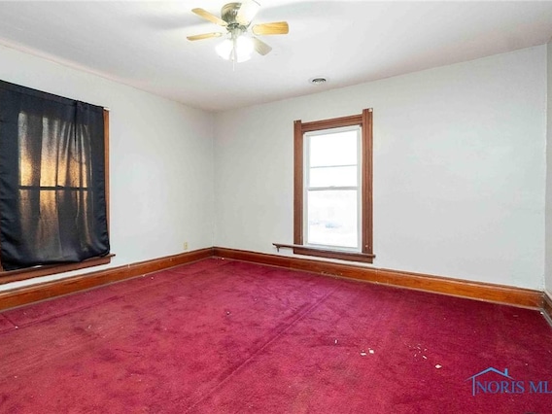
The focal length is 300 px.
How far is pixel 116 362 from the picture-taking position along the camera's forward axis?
2004 millimetres

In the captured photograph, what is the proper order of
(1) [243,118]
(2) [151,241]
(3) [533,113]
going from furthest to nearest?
(1) [243,118]
(2) [151,241]
(3) [533,113]

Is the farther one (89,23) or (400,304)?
(400,304)

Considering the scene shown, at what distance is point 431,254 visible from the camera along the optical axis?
362cm

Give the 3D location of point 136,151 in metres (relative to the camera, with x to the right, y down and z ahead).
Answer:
(-1.98, -0.79, 4.13)

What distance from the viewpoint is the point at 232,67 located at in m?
3.44

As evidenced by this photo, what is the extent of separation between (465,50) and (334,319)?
301 centimetres

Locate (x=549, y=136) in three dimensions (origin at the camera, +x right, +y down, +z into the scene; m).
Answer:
(2.62, -0.68, 2.96)

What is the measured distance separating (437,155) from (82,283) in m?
4.49

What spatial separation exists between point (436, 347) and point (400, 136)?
2475 millimetres

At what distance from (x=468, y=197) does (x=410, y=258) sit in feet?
3.13

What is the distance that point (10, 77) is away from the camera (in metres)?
2.87

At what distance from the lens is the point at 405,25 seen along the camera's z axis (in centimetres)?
264

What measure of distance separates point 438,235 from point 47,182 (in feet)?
14.6

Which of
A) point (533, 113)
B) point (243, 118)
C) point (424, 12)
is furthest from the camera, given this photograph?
point (243, 118)

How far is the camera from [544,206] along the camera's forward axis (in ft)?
10.1

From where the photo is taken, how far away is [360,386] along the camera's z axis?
1.81 m

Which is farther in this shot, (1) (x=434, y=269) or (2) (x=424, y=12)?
(1) (x=434, y=269)

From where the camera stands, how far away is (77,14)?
7.71 feet

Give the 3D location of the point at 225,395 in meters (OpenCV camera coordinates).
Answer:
(-0.29, 1.08, 1.70)

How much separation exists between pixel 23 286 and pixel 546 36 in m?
5.70

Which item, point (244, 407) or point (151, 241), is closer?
point (244, 407)

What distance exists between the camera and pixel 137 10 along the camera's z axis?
7.63ft
